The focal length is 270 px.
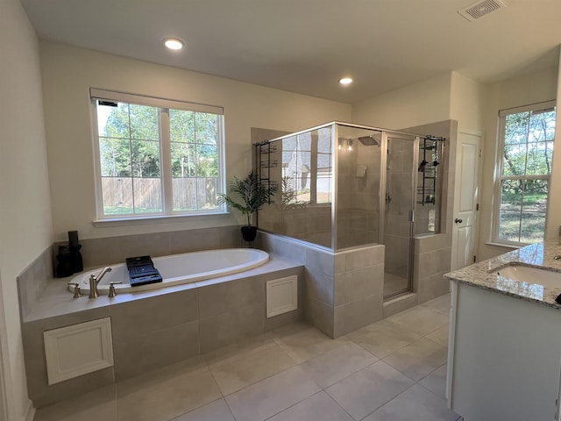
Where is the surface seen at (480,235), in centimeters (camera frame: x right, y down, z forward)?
(269, 34, 367)

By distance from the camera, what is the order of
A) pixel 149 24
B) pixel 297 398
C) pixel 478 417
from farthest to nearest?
pixel 149 24 > pixel 297 398 > pixel 478 417

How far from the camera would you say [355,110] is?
4.35m

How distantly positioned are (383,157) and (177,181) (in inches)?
90.3

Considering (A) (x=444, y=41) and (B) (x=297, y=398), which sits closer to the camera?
(B) (x=297, y=398)

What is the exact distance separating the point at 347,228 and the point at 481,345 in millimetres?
1377

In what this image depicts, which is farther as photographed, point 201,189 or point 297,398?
point 201,189

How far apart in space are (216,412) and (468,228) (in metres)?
3.59

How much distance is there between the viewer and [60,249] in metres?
2.45

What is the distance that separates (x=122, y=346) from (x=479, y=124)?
4.46 metres

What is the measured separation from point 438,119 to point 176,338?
3555mm

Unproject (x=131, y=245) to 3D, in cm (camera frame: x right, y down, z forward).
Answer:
(-156, 36, 288)

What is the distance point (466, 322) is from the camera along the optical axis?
1403mm

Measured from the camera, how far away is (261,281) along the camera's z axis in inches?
96.8

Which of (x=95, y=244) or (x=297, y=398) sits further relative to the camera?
(x=95, y=244)

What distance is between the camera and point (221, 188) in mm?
3389

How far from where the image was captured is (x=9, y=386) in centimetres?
137

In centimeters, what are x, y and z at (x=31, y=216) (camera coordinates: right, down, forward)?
(-174, 4, 191)

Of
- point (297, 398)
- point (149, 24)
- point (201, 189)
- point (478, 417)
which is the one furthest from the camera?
point (201, 189)

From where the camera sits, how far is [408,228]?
3205mm

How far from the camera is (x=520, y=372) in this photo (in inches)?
48.7

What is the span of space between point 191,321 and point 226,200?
155cm

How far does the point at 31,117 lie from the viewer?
6.71 feet
